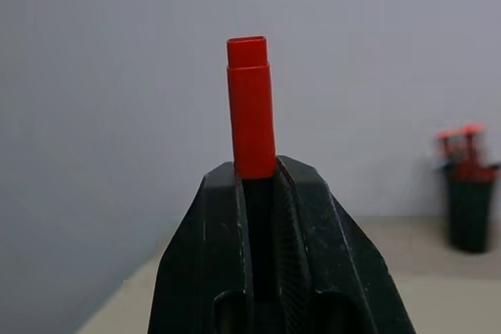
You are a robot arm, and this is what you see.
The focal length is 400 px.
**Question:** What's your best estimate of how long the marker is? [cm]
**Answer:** Maybe 3.2 cm.

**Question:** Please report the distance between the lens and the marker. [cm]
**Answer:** It's 8.8 cm away.

